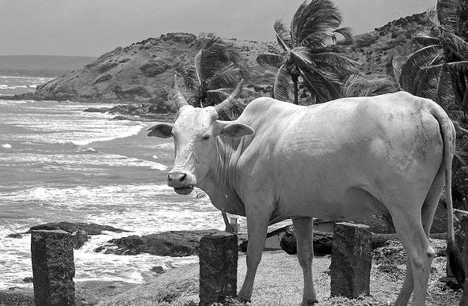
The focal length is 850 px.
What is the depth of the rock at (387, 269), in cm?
1233.6
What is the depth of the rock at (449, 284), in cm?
1057.8
